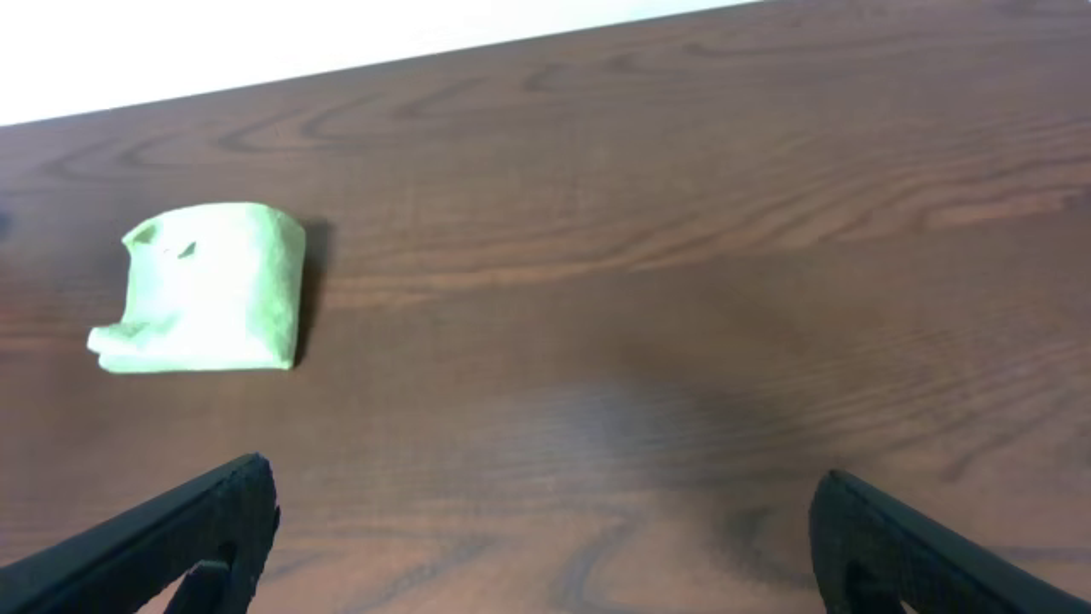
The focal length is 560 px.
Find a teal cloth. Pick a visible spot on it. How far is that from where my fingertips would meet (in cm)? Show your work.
Where the fingertips would meet: pixel (539, 507), depth ~ 9.5 cm
Teal cloth: pixel (210, 321), depth ~ 39.1 cm
Forward = object depth - fingertip depth = 39.1 - 9.5 = 29.6 cm
Right of the fingertips ~ -23.4 cm
Down from the fingertips ~ -2.3 cm
Distance = sqrt(forward**2 + right**2 + down**2) = sqrt(29.6**2 + (-23.4)**2 + (-2.3)**2) = 37.8 cm
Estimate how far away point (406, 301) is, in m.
0.427
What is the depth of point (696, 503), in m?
0.316
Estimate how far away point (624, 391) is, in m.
0.362
